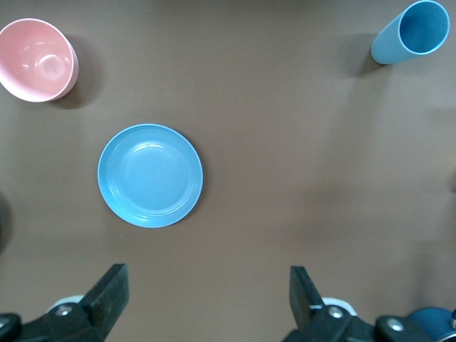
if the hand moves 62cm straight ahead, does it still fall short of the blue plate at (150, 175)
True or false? False.
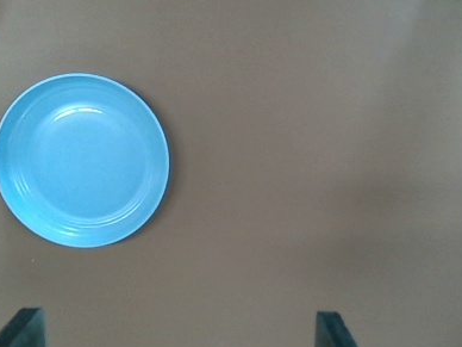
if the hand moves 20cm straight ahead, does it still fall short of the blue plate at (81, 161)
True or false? True.
